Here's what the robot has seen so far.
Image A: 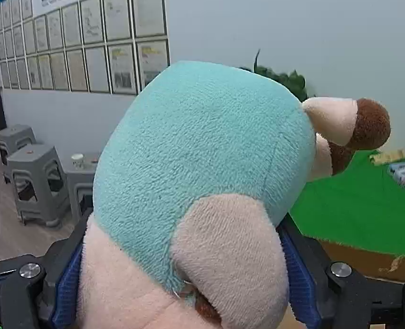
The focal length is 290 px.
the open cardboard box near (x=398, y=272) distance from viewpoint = 434 millimetres
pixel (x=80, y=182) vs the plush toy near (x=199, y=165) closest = the plush toy near (x=199, y=165)
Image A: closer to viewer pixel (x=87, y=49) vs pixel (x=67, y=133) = pixel (x=87, y=49)
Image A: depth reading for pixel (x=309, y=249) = 90 millimetres
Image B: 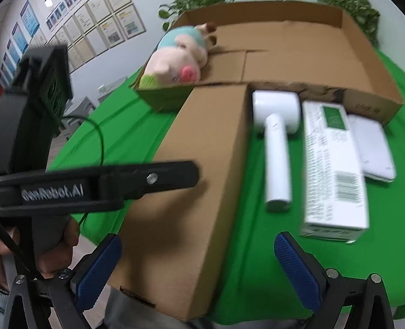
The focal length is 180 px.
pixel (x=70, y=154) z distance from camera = 391 millimetres
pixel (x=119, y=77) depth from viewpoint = 1759 millimetres
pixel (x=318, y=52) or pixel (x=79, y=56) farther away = pixel (x=79, y=56)
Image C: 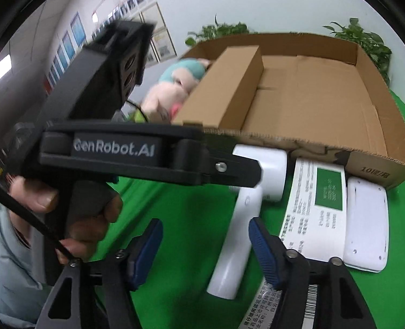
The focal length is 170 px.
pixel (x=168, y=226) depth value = 180 millimetres
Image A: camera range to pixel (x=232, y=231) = 80 millimetres
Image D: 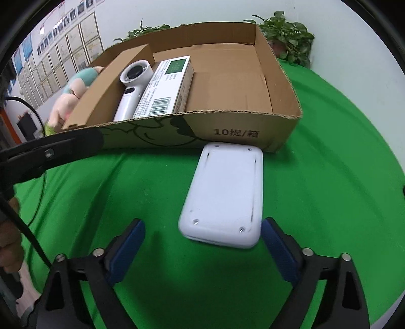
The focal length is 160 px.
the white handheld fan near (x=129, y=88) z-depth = 217 millimetres
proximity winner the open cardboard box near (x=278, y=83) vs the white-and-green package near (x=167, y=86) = the open cardboard box
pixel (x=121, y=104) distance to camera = 212 millimetres
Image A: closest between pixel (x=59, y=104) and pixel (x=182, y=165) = pixel (x=182, y=165)
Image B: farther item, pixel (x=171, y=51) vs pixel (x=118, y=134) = pixel (x=118, y=134)
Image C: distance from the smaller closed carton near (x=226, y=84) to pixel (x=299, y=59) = 259 millimetres
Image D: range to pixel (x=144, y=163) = 200 millimetres
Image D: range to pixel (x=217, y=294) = 103 millimetres
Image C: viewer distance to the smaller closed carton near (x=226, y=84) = 240 millimetres
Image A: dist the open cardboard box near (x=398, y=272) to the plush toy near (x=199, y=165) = 552 millimetres
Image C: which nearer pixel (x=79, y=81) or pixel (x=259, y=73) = pixel (x=79, y=81)
